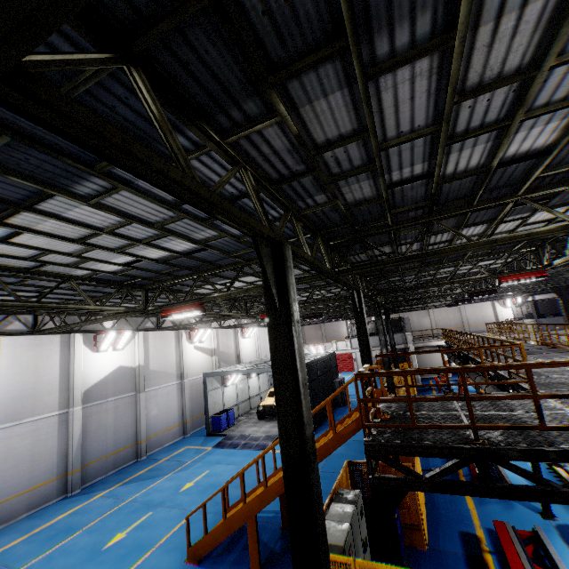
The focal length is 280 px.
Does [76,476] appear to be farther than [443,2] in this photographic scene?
Yes

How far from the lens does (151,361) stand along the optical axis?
20.0 metres

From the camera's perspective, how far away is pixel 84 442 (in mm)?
15297

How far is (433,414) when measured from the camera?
6918 mm

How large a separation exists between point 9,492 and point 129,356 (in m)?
7.82

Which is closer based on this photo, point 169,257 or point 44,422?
point 169,257

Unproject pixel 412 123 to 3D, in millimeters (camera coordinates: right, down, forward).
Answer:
(1790, -2264, 3992)

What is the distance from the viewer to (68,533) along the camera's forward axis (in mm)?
11023

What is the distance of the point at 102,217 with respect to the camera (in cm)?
561

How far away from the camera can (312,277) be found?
858cm

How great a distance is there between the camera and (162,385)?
67.2 feet

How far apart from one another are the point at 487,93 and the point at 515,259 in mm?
15211

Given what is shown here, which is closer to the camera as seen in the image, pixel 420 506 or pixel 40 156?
pixel 40 156

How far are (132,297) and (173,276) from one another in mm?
1912

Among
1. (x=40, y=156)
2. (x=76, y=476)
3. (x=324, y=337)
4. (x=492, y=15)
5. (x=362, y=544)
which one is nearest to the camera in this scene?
(x=492, y=15)

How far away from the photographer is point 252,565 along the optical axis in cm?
803

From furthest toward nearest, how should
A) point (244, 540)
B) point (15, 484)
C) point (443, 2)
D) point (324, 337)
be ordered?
point (324, 337), point (15, 484), point (244, 540), point (443, 2)

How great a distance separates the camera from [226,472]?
1469cm

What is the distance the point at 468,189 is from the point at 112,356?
1958 cm

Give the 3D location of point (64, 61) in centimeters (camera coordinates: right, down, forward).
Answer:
(-155, -157, 200)

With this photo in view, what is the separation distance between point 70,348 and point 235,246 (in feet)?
43.5

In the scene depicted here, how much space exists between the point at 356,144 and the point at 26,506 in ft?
63.5

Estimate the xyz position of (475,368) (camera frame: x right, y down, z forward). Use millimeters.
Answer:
(3511, 1547, 5238)
